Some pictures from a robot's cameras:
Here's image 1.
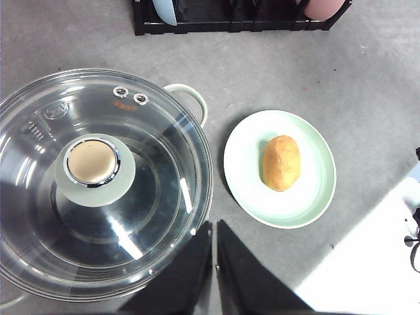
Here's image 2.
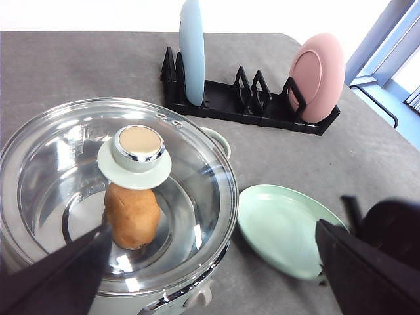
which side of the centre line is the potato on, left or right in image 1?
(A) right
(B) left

(A) right

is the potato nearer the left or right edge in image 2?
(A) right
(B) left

(B) left

